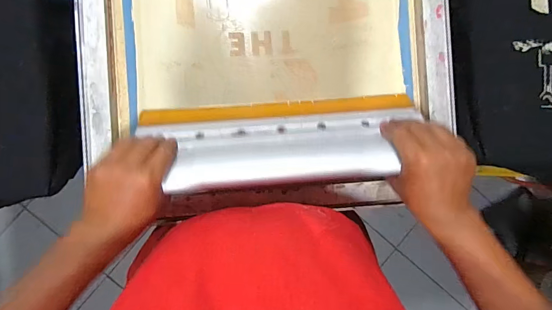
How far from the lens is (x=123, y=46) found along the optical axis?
17.78 inches

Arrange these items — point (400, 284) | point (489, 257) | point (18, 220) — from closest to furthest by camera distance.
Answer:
1. point (489, 257)
2. point (400, 284)
3. point (18, 220)

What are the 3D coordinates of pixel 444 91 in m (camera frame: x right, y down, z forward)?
(0.218, -0.083, 0.453)

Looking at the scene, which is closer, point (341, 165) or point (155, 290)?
point (155, 290)

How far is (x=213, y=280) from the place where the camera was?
281 millimetres

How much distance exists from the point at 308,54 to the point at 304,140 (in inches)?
5.04

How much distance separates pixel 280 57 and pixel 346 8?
4.41 inches

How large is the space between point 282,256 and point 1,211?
1353 mm

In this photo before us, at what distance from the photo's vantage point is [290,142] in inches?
16.16

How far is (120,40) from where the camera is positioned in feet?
1.468

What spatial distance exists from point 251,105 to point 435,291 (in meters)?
0.402

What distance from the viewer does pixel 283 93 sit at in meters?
0.460

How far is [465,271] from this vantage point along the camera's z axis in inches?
14.38

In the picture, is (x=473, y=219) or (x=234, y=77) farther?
(x=234, y=77)

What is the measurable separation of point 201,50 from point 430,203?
334mm

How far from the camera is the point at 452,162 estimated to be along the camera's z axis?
35.1cm

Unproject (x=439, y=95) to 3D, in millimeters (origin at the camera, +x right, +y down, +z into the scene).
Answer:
(211, -77, 451)

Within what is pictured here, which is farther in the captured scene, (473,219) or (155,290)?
(473,219)

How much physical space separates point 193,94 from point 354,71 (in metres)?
0.217

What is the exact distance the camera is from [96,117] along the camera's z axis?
1.387ft

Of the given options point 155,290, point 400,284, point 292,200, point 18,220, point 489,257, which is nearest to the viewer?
point 155,290

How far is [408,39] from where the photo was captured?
474 mm

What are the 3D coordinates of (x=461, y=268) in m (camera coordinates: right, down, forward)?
(0.196, 0.120, 0.369)
